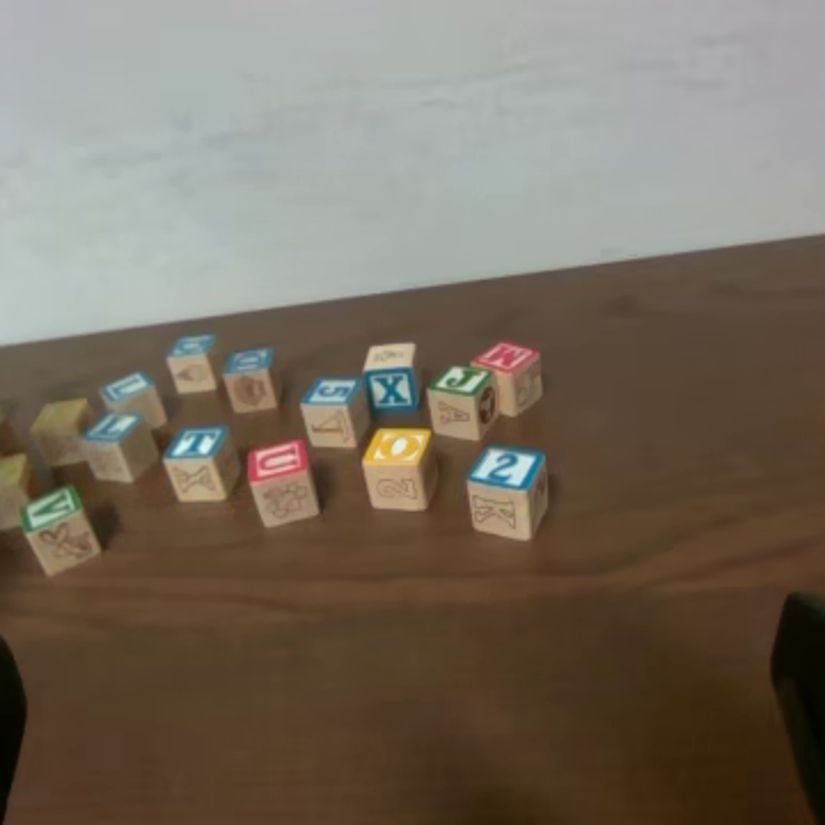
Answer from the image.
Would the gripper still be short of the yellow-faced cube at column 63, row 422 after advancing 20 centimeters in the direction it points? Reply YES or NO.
YES
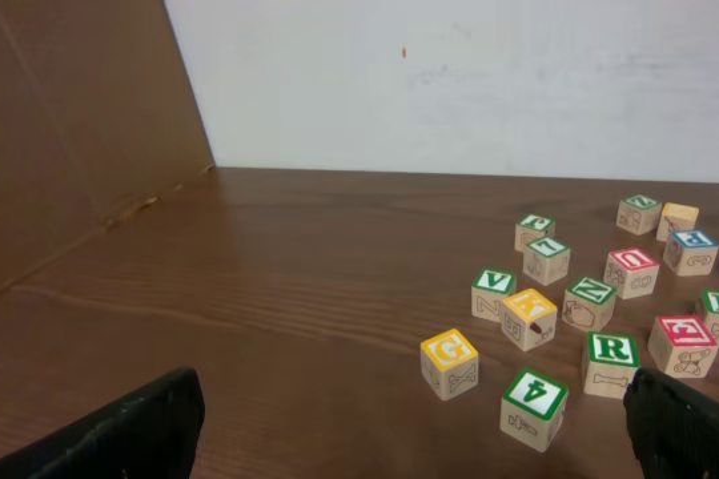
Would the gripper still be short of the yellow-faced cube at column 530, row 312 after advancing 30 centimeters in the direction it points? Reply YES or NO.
NO
